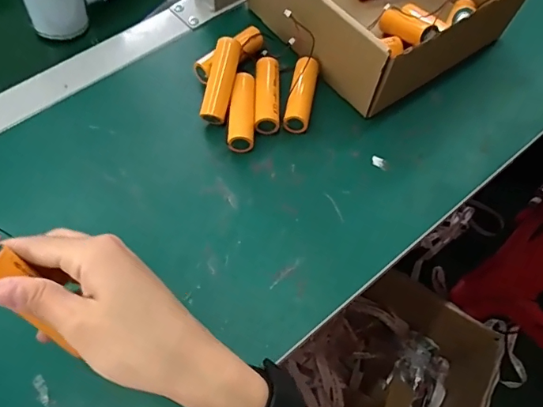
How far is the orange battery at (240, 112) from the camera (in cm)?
39.7
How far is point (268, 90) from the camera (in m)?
0.397
